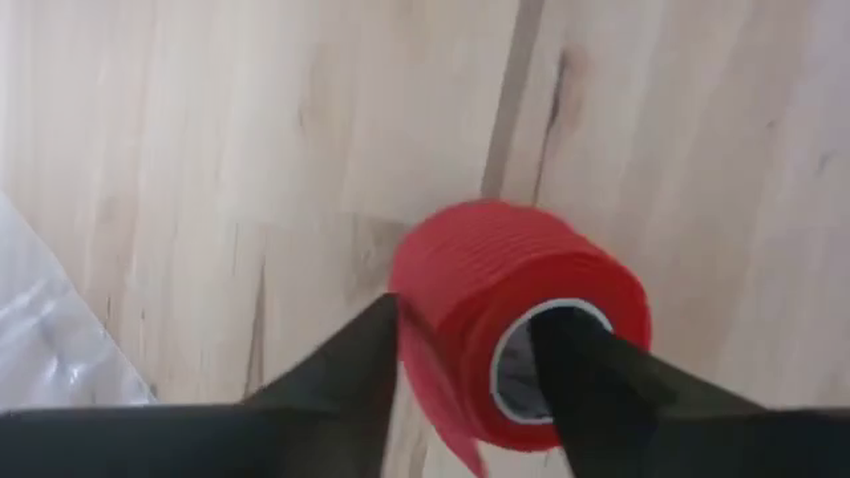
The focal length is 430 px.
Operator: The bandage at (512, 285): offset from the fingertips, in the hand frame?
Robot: 0.7 cm right, then 1.7 cm up, then 1.8 cm back
